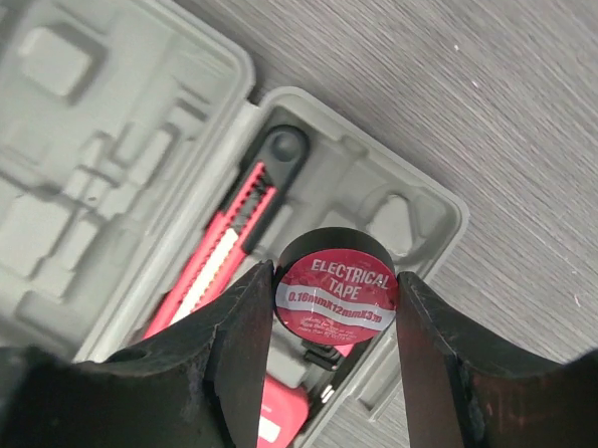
Q1. How far is the surface at <256, 275> located from the surface at <145, 331>? I need it in inches.
A1. approx. 5.7 inches

Q2. What is the distance between the camera and the surface at <244, 428>? I need it in inches.
A2. approx. 4.1 inches

Q3. The surface at <258, 153> is less than 20 inches from camera, true?
A3. yes

